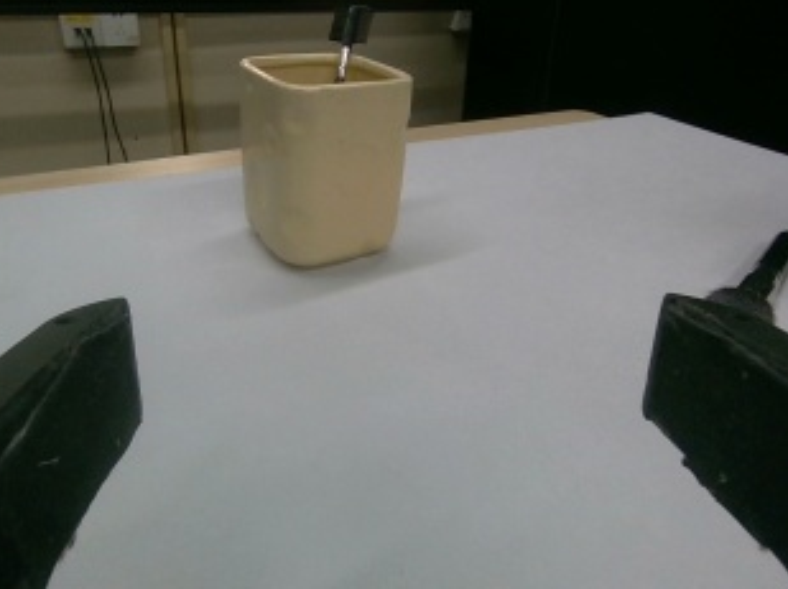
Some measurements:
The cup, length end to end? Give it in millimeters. About 134 millimeters
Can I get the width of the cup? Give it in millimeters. About 95 millimeters
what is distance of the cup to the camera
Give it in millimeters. About 284 millimeters
